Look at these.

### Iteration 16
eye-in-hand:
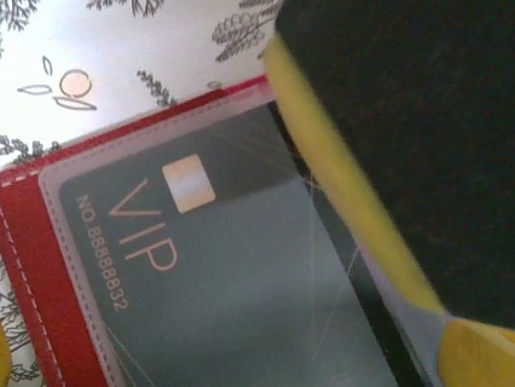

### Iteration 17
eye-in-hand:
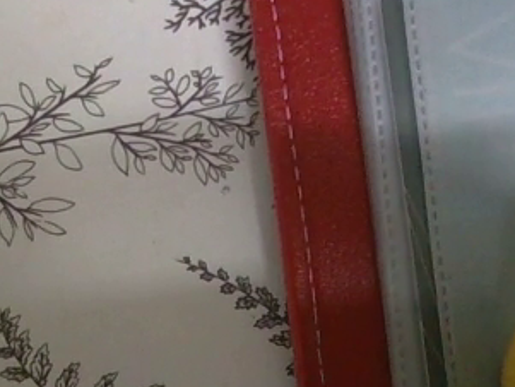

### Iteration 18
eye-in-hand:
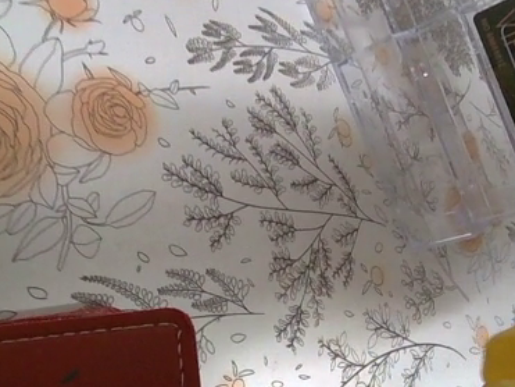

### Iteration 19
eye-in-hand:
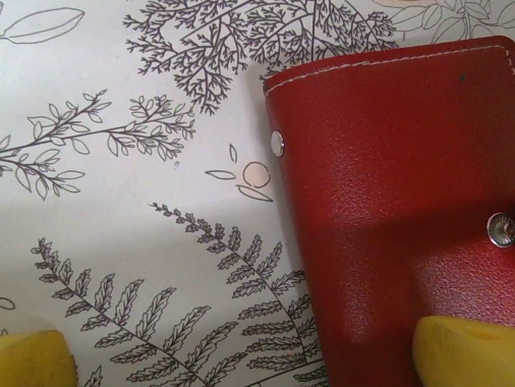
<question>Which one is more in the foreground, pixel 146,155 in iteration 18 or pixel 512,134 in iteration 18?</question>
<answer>Pixel 146,155 in iteration 18.</answer>
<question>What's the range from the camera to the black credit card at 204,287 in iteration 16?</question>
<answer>Approximately 9.9 cm.</answer>
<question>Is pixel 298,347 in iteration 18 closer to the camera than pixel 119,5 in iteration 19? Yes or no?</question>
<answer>No.</answer>
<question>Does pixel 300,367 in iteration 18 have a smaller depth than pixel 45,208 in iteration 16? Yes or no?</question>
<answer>No.</answer>
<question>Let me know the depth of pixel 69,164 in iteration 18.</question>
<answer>Approximately 15.8 cm.</answer>
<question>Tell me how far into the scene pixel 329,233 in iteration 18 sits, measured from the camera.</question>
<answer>Approximately 23.0 cm.</answer>
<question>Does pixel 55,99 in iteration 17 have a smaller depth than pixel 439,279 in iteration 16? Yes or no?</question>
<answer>No.</answer>
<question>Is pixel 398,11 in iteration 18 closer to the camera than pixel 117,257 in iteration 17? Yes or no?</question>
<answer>No.</answer>
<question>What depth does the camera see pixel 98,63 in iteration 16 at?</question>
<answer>Approximately 11.2 cm.</answer>
